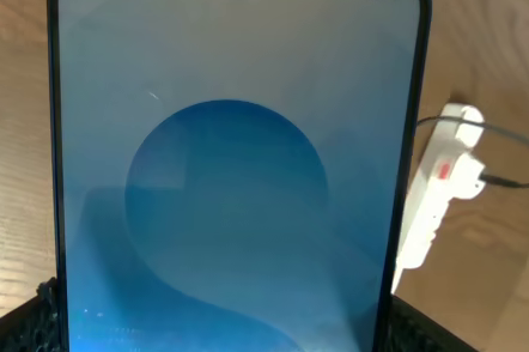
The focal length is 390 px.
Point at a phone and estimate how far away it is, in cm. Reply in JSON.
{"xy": [237, 70], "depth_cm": 7.5}
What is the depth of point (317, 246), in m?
0.083
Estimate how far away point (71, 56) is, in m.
0.078
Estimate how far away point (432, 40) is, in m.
0.433
